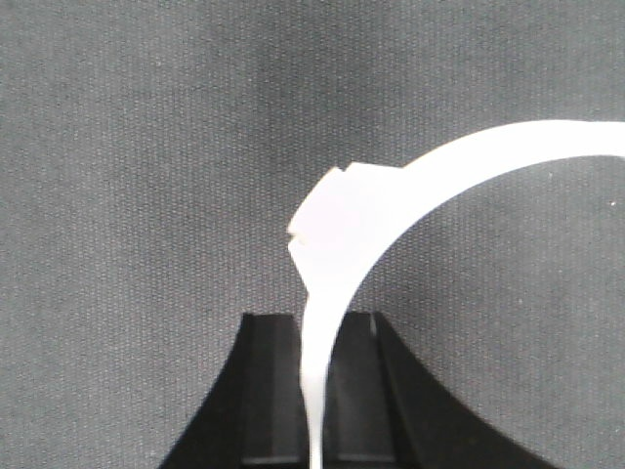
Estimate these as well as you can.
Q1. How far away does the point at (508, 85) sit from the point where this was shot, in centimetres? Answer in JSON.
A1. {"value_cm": 20.1}

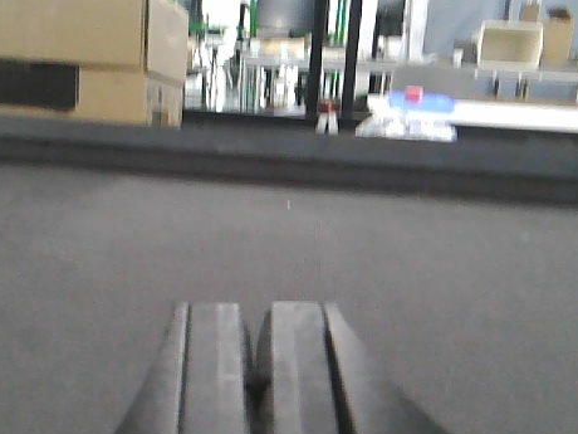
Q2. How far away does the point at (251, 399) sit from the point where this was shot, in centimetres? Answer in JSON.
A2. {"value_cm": 9.1}

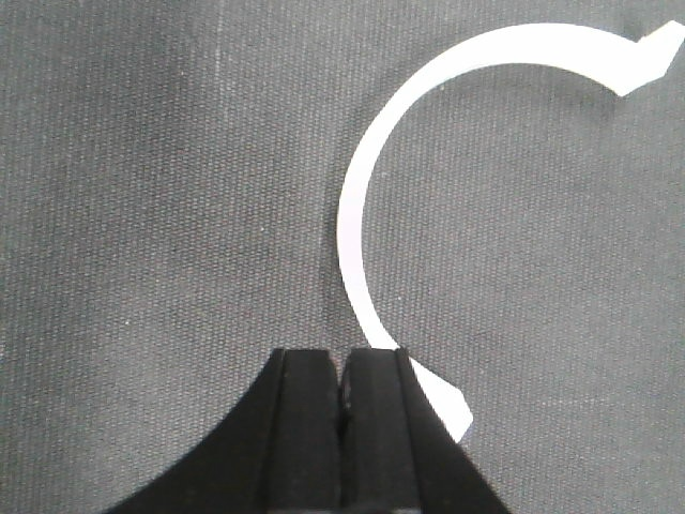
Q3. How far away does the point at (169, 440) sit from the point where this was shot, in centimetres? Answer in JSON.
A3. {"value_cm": 21.1}

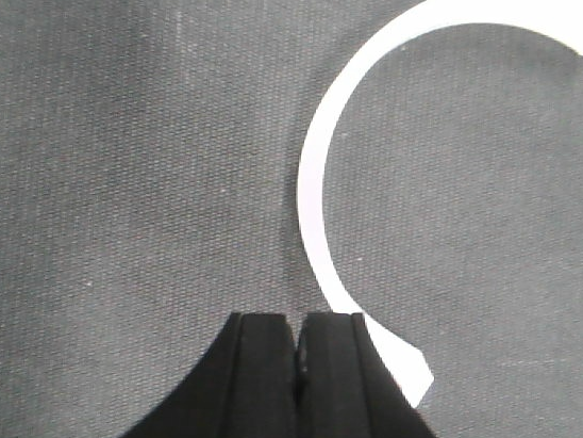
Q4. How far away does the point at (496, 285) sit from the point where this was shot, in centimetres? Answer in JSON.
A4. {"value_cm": 22.5}

